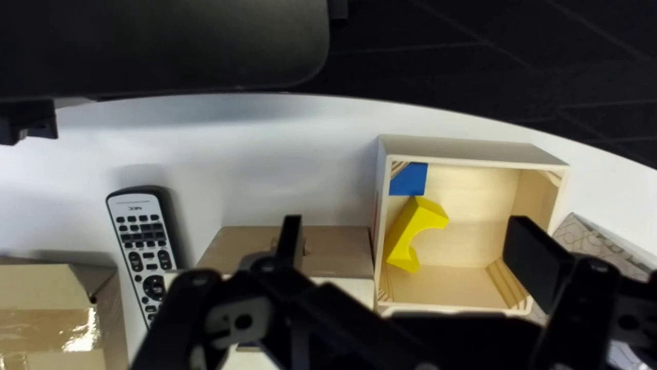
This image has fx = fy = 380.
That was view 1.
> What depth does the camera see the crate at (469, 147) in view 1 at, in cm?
about 31.1cm
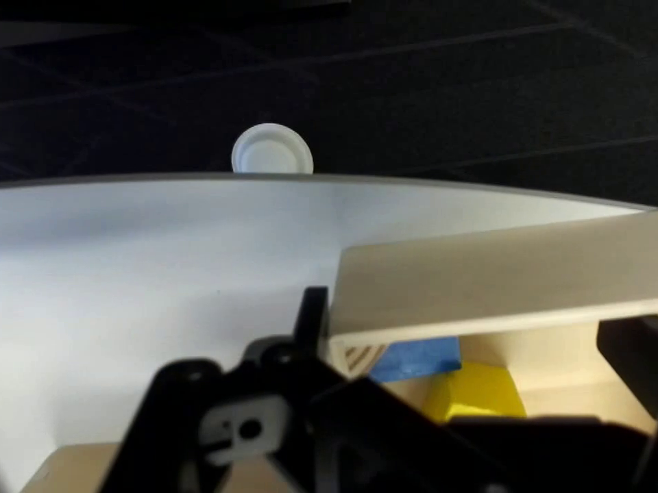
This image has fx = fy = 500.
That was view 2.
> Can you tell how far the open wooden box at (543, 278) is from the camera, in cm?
about 15.9cm
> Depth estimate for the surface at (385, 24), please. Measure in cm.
about 86.6cm
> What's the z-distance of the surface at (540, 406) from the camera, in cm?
about 22.9cm
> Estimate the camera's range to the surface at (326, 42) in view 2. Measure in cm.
about 88.3cm
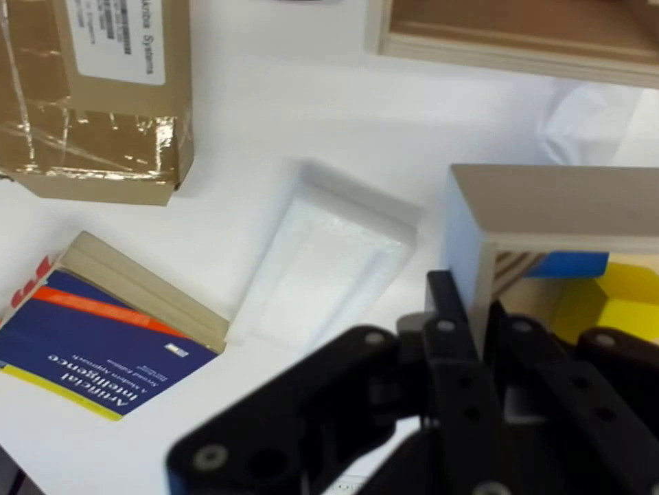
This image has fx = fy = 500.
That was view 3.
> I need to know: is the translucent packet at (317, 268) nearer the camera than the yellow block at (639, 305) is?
no
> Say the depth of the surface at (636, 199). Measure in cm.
about 14.1cm
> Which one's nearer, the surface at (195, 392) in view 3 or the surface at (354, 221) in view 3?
the surface at (354, 221) in view 3
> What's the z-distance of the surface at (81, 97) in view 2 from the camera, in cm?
about 94.7cm
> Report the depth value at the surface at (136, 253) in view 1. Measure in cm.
about 35.4cm
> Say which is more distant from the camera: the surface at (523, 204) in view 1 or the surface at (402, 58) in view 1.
the surface at (402, 58) in view 1
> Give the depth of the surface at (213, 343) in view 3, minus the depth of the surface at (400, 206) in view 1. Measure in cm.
20.5cm
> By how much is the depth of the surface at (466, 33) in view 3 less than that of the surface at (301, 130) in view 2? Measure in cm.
74.0cm
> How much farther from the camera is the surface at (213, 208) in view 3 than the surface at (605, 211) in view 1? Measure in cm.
11.0cm
